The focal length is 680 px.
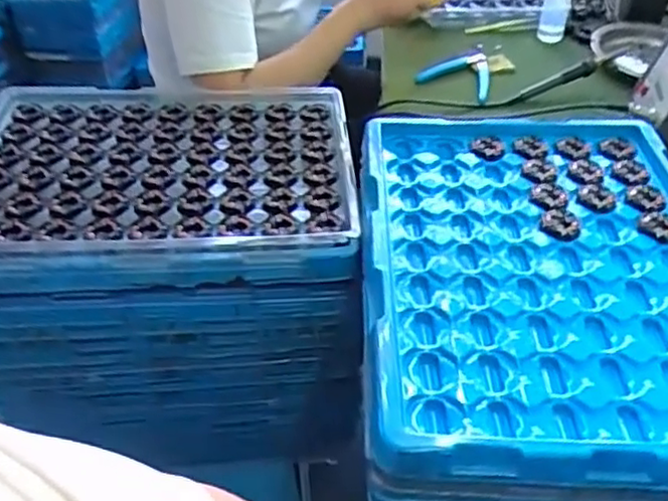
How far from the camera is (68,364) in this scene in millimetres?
607

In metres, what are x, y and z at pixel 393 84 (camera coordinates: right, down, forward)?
(0.078, -0.218, 0.887)

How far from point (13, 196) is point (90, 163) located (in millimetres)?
80

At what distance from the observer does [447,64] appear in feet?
2.963

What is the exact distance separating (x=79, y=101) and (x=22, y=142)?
0.088 metres

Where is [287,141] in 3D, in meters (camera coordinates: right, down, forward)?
(-0.048, -0.112, 0.691)

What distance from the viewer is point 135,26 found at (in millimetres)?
2068

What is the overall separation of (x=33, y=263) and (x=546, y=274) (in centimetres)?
41.1

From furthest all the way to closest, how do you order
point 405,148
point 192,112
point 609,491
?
point 192,112, point 405,148, point 609,491

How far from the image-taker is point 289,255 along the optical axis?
0.565 m

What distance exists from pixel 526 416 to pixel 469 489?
5.6cm

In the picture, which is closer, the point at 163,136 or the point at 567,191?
the point at 567,191

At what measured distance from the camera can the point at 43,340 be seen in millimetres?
586

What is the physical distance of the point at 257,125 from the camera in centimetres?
71.5

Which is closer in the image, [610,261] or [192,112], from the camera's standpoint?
[610,261]

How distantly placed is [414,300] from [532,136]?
9.70 inches

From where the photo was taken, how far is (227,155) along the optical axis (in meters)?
0.672

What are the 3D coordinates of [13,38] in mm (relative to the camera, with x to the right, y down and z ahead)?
(-1043, -689, 2175)

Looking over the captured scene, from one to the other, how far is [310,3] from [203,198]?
0.567m

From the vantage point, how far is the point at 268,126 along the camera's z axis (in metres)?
0.714

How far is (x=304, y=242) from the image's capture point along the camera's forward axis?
564 millimetres

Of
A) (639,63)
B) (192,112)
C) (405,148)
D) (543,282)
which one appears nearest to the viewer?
(543,282)

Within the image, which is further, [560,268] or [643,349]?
[560,268]
